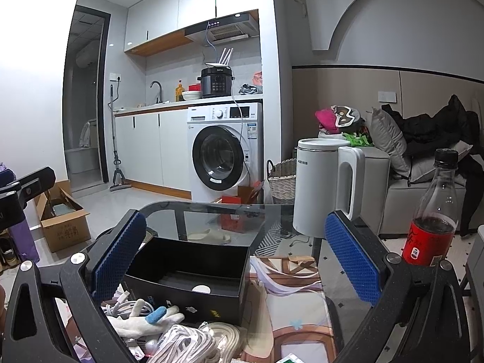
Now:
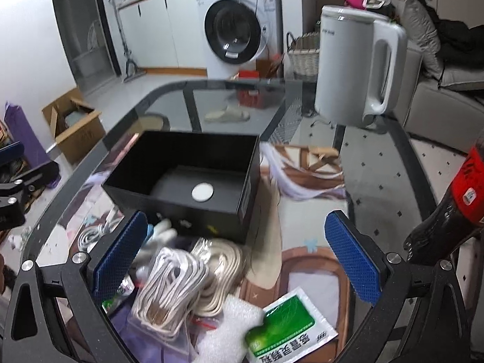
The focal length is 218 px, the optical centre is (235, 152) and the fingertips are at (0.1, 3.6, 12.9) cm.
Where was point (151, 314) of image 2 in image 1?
out of view
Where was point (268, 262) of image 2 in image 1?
[262, 339]
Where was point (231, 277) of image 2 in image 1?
[232, 349]
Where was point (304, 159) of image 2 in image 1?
[286, 266]
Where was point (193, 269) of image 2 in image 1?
[203, 339]
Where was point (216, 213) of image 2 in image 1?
[220, 297]
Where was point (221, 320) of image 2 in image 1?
out of view
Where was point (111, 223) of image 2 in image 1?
[121, 304]
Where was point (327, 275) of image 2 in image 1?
[314, 343]
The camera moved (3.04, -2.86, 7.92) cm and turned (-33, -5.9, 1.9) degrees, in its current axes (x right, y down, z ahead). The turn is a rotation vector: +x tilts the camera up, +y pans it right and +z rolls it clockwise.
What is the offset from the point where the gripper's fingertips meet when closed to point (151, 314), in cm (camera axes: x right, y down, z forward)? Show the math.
Same point in image 1: out of view, so can't triangulate
Depth by eye ≈ 15.7 cm
Right of the camera ≈ -8.3 cm
Down from the camera ≈ 16.0 cm
Offset = (right, down, depth) - fingertips = (-8.3, 16.0, 15.7) - (0.1, 3.6, 12.9) = (-8.4, 12.4, 2.8) cm
Is that point where the fingertips would close? no
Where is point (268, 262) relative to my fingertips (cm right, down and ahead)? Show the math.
Same point in image 1: (262, 339)
Lens distortion: too large to triangulate
Depth by eye ≈ 21.8 cm
Right of the camera ≈ 3.7 cm
Down from the camera ≈ 12.3 cm
Offset = (right, down, depth) - fingertips = (3.7, 12.3, 21.8) - (0.1, 3.6, 12.9) = (3.6, 8.7, 8.9) cm
Is that point where the fingertips would close? no
